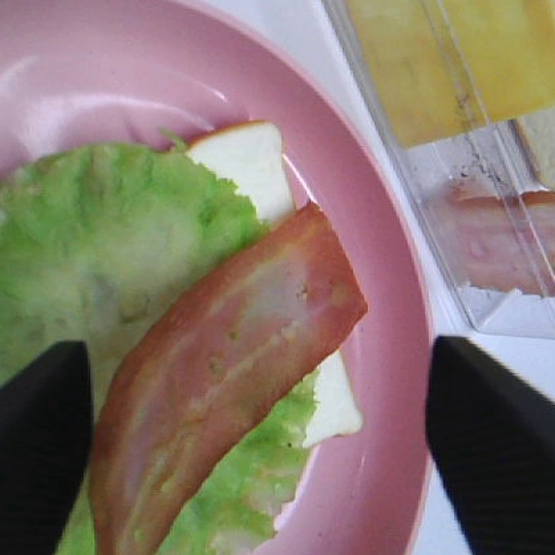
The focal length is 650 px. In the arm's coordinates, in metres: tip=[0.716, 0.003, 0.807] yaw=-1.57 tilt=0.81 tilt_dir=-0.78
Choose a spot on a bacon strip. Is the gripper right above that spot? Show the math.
Bacon strip: at (243, 335)
Where the gripper would land: (153, 373)
Error right in the image: about 0.032 m
Error up in the image: about 0.008 m
Image right, in the arm's axes = (cos(yaw), sin(yaw)) = (cos(-1.57), sin(-1.57)) = (0.001, -1.000)
Image up, in the arm's axes = (-sin(yaw), cos(yaw)) = (1.000, 0.001)
Move = error right * image right + error up * image up = 0.032 * (0.001, -1.000) + 0.008 * (1.000, 0.001) = (0.008, -0.032) m
Target = tip + move = (0.716, 0.003) + (0.008, -0.032) = (0.724, -0.029) m
Length of the move = sqrt(0.008^2 + (-0.032)^2) = 0.033 m
Lined up (within 0.02 m)? 0.033 >= 0.02, so no
